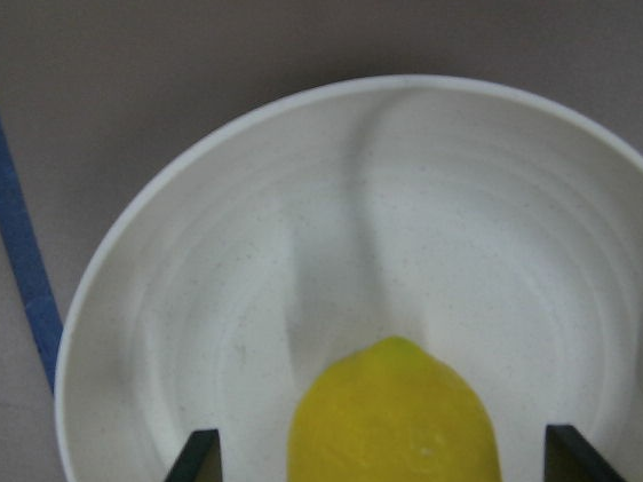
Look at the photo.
What distance separates the surface at 54,23 from the camera? In centimetres, please.
Answer:
15.2 cm
Calculate the distance from the surface at 117,155 to the surface at 312,31. In centimetres, please.
Answer:
6.8 cm
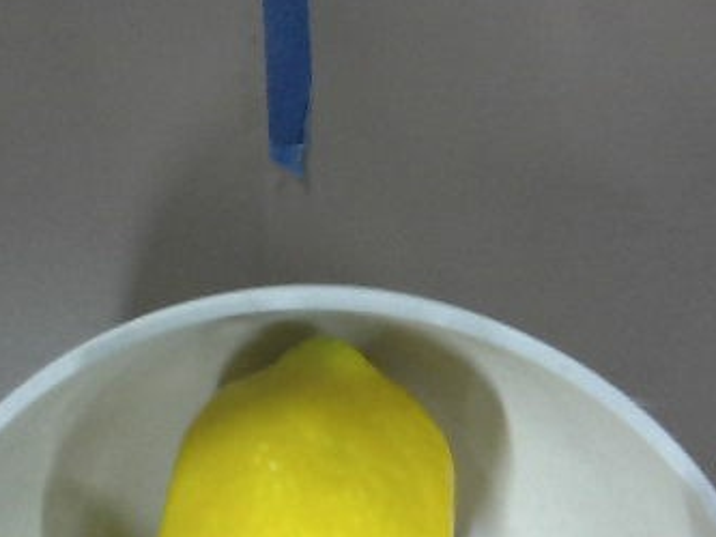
What distance separates the surface at 360,209 from the camera? In centimetres, please.
Answer:
21.9 cm
Calculate the distance from the surface at 106,76 to the surface at 360,209. In centimetres, please.
Answer:
6.2 cm
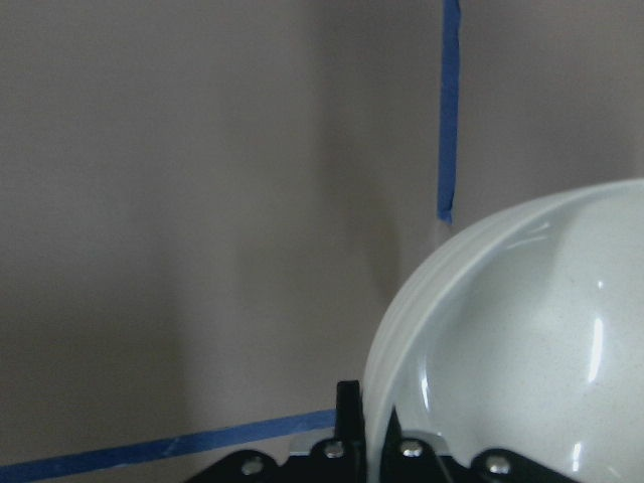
What distance separates the surface at 391,458 from the camera? In centimetres, please.
Answer:
11.0 cm
Calculate the distance from the surface at 210,399 to the surface at 496,58. In centimetres, please.
Answer:
21.5 cm
